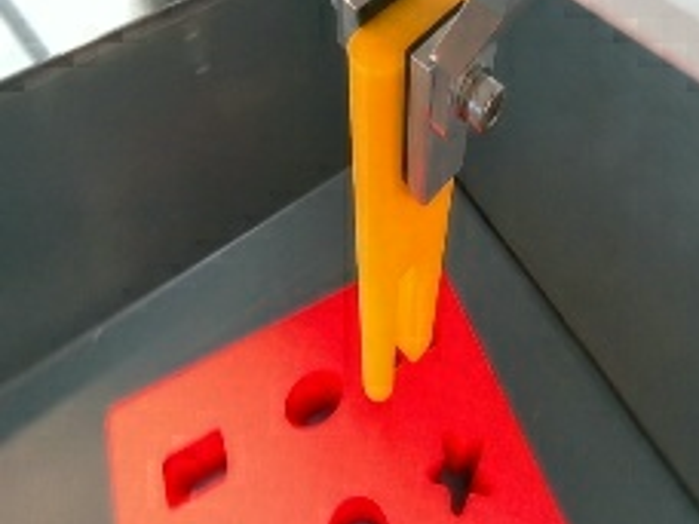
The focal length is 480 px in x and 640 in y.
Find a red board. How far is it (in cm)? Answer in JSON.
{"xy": [237, 473], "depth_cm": 27.7}
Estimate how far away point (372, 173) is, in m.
0.14
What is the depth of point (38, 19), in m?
0.34
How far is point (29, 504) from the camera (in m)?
0.31
